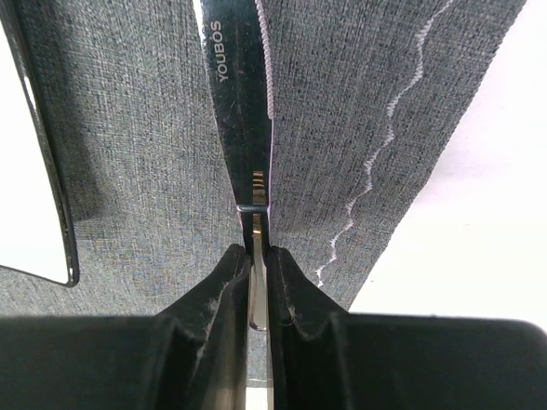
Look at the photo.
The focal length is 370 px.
| the surface at column 86, row 278 → the knife at pixel column 240, row 105 length | 14 cm |
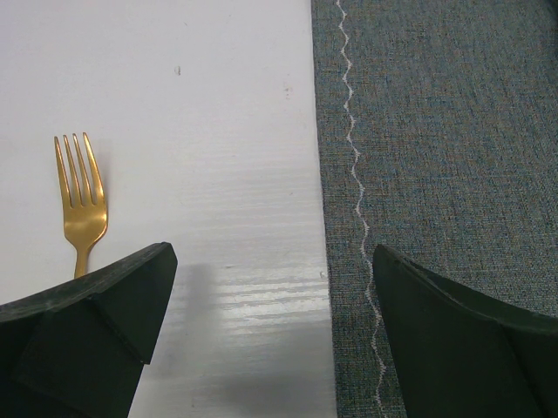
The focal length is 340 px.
| the surface at column 181, row 290 → the gold fork at pixel column 83, row 200 length | 8 cm |
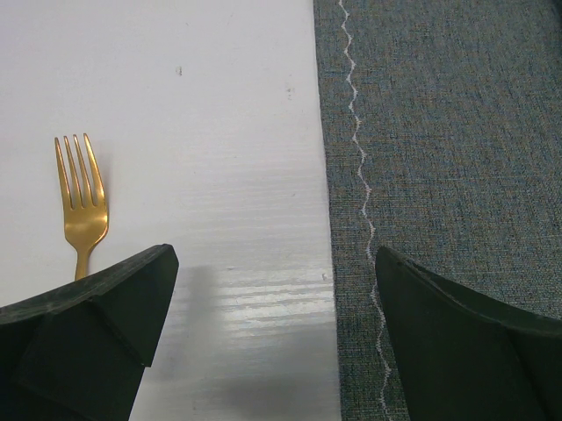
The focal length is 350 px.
| the gold fork at pixel column 82, row 205 → the surface at column 85, row 296 length | 12 cm |
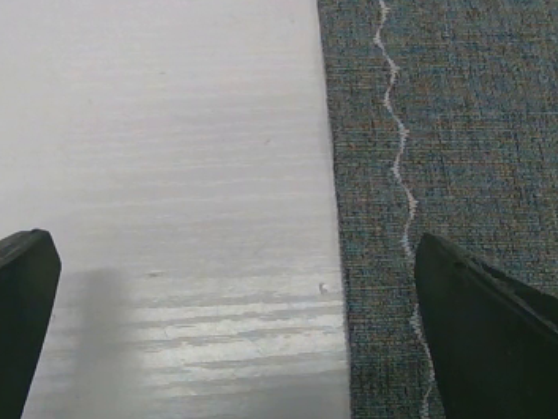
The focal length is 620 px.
| the surface at column 501, row 162 → the surface at column 125, row 350 length | 12 cm |
